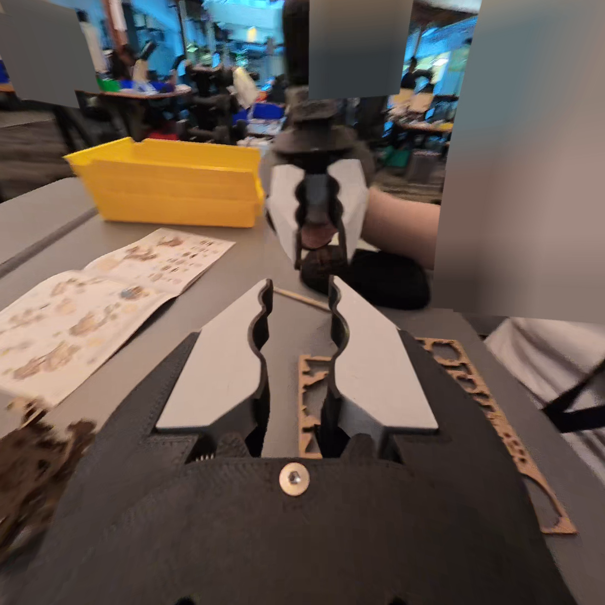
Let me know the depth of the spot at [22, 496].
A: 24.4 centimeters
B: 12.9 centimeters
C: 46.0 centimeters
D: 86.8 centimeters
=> B
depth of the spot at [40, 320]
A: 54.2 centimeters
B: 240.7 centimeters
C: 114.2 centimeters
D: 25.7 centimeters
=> D
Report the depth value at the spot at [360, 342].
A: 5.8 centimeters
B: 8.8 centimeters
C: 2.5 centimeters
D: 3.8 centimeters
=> B
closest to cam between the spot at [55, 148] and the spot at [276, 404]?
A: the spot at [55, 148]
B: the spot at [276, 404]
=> B
